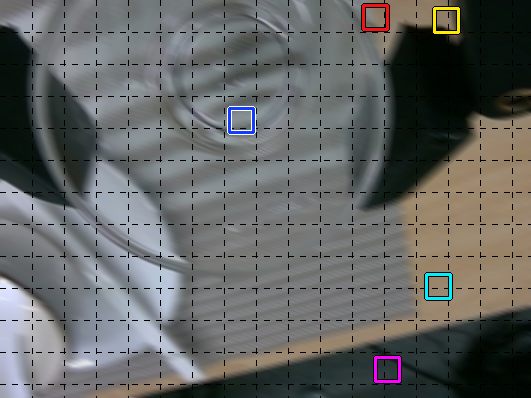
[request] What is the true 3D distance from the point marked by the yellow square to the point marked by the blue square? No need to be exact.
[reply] 122 mm
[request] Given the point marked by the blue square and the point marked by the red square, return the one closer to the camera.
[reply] the point marked by the blue square
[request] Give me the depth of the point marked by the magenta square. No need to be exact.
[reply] 1218 mm
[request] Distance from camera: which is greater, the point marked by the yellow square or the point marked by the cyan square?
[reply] the point marked by the cyan square
